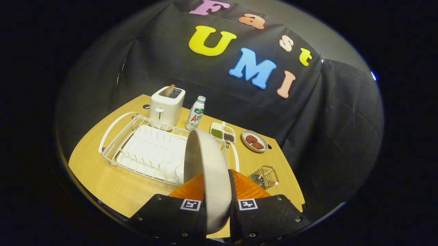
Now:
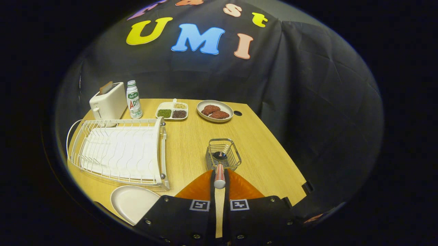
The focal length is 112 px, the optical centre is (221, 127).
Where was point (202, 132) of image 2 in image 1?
[244, 157]
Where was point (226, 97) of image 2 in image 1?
[258, 128]
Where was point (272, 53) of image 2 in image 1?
[305, 96]
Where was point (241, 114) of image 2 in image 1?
[271, 147]
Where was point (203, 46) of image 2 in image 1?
[255, 77]
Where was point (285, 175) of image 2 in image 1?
[295, 198]
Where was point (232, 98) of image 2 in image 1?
[262, 130]
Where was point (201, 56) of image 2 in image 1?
[251, 87]
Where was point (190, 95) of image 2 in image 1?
[232, 120]
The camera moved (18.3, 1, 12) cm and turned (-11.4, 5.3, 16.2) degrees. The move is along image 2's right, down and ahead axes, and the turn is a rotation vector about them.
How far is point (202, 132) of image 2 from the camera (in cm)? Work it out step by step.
Same point in image 1: (244, 157)
Lens distortion: too large to triangulate
Depth ~ 46.8 cm
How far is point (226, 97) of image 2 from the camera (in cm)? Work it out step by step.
Same point in image 1: (258, 128)
Lens distortion: too large to triangulate
Depth ~ 95.4 cm
